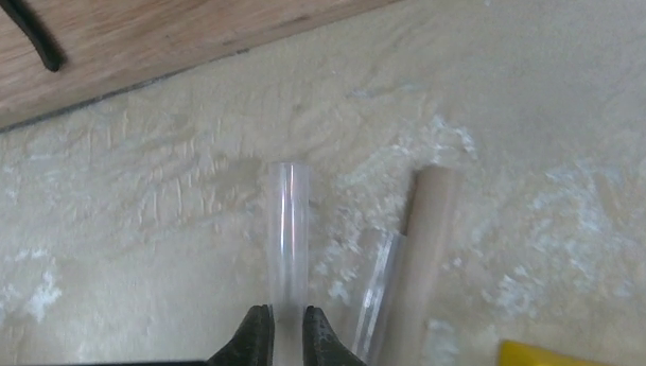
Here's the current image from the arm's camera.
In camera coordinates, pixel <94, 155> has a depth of 161 mm.
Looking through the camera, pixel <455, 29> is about 177 mm away.
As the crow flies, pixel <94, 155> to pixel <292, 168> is 71 mm.
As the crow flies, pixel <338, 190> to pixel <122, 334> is 92 mm.
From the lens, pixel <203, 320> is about 159 mm away.
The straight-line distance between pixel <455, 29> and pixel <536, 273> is 95 mm.
